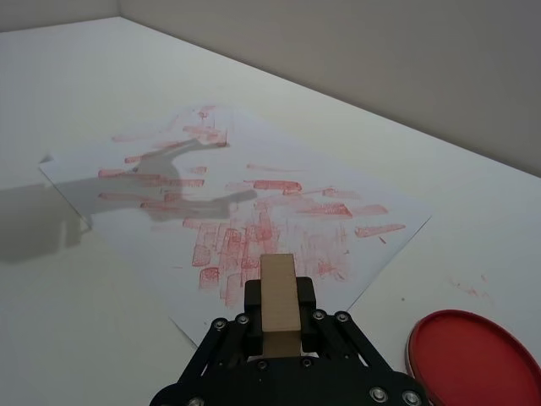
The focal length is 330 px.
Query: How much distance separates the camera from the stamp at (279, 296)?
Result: The camera is separated from the stamp at (279, 296) by 0.151 metres.
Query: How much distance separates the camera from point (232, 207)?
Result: The camera is separated from point (232, 207) by 0.263 metres.
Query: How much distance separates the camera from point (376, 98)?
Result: The camera is separated from point (376, 98) by 0.391 metres.
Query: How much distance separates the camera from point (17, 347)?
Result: The camera is separated from point (17, 347) by 0.173 metres.
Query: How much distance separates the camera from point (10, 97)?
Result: The camera is separated from point (10, 97) by 0.396 metres.
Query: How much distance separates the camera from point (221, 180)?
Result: The camera is separated from point (221, 180) by 0.288 metres.
